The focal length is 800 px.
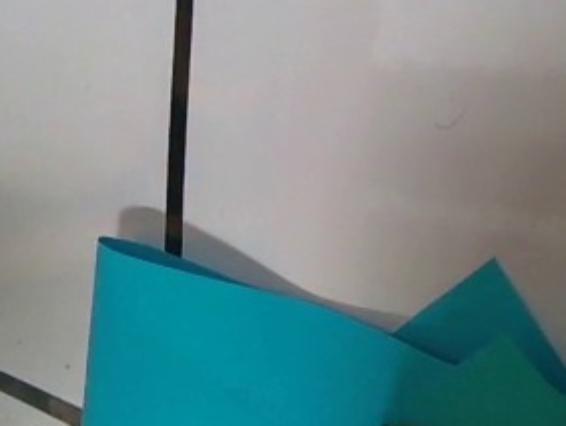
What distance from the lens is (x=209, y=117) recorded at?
11.5cm

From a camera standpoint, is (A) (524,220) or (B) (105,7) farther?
(B) (105,7)

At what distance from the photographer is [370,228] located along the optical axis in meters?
0.097

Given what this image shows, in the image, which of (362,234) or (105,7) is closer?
(362,234)

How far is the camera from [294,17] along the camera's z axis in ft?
0.339

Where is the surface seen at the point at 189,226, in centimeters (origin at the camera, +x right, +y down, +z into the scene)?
(-1.4, 0.2, 12.0)

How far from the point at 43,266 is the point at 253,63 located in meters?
0.062

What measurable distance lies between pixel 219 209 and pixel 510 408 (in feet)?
0.166

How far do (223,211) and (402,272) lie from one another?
0.103 feet

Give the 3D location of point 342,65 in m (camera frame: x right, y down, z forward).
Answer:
(0.007, -0.018, 0.098)

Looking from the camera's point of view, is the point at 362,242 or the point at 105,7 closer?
the point at 362,242

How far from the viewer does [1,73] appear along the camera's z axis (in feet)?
0.505

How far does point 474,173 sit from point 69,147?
7.9cm

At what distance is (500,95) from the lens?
0.084m

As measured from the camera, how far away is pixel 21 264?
0.152m

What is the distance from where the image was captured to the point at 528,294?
83 millimetres

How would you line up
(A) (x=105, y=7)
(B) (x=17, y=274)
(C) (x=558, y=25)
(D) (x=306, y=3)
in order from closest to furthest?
(C) (x=558, y=25) → (D) (x=306, y=3) → (A) (x=105, y=7) → (B) (x=17, y=274)

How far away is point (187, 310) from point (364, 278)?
31 mm

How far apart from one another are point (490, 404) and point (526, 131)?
1.16 inches

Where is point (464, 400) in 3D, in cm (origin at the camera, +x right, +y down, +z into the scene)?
(2.0, 2.1, 8.6)

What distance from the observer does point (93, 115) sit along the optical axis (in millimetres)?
135

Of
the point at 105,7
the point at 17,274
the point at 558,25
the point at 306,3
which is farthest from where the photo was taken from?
the point at 17,274

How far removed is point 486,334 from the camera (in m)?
0.086
